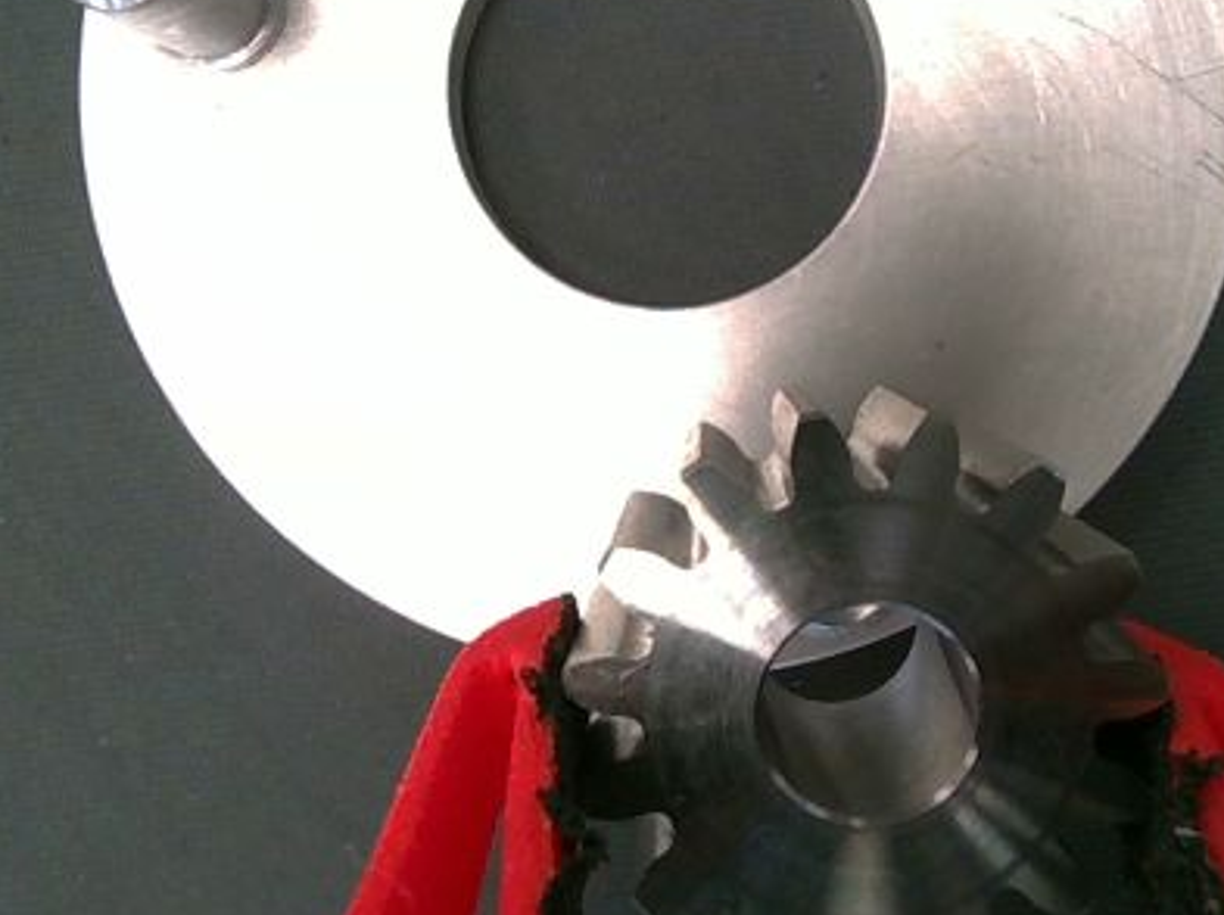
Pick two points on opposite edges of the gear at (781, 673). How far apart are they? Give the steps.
True span ≈ 3.8 cm
Opposite edges: (586, 600), (1091, 789)
Span in pixels = √((1091 - 586)² + (789 - 600)²) = 539 px
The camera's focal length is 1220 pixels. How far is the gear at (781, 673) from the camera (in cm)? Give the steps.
Depth = focal length × true span / span in pixels = 1220 × 3.8 / 539 = 8.6 cm
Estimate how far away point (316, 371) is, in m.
0.14
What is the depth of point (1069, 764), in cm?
8.2
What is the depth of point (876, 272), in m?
0.14
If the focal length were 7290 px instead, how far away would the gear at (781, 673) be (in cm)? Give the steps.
Depth = focal length × true span / span in pixels = 7290 × 3.8 / 539 = 51.4 cm
